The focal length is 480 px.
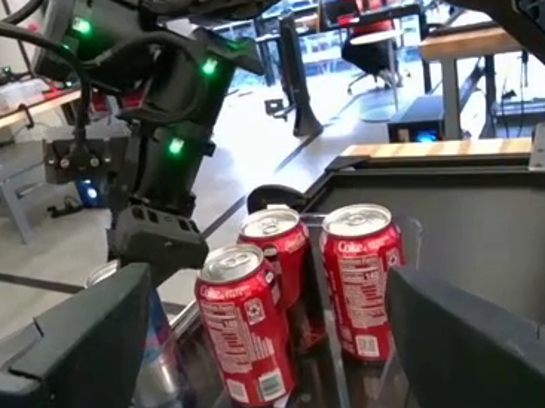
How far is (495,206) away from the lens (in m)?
0.622

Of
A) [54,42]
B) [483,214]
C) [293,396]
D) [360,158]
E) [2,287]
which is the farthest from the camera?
[2,287]

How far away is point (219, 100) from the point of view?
33.3 cm

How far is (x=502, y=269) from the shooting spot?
508 millimetres

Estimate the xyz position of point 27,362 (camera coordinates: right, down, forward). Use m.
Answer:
(-0.032, 0.021, 0.059)

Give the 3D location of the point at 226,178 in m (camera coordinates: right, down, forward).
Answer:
(-0.313, -0.168, 3.197)

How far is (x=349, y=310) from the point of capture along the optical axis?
385 mm

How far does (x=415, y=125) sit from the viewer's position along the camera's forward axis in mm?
2347

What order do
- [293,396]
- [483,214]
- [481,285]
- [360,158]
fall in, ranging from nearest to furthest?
[293,396] < [481,285] < [483,214] < [360,158]

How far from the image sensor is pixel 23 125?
9.627 feet

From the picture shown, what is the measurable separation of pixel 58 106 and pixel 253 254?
3187mm

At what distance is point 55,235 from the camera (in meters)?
3.031

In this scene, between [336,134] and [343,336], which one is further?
[336,134]

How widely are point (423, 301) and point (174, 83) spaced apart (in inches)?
10.40

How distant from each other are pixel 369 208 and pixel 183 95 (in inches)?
6.97

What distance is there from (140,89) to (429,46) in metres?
1.792

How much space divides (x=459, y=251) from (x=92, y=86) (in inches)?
16.74

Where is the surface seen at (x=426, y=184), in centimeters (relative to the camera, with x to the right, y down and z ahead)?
(22.2, -2.8, 72.3)

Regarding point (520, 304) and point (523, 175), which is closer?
point (520, 304)

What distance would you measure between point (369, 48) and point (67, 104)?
224.6 cm

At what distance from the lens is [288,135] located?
12.128 ft

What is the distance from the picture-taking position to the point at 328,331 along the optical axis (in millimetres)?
453

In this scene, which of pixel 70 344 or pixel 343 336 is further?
pixel 343 336
